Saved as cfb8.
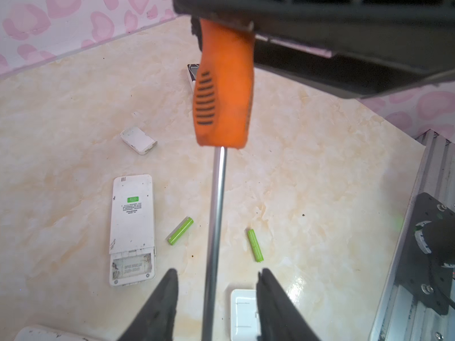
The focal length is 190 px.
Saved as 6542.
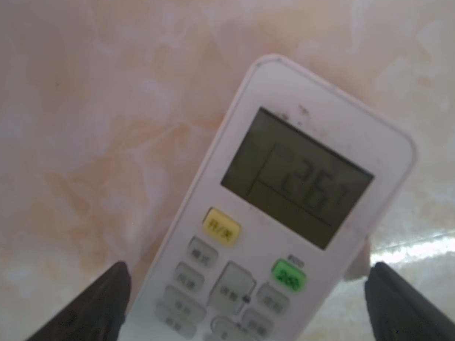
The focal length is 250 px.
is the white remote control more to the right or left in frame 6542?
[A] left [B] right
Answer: B
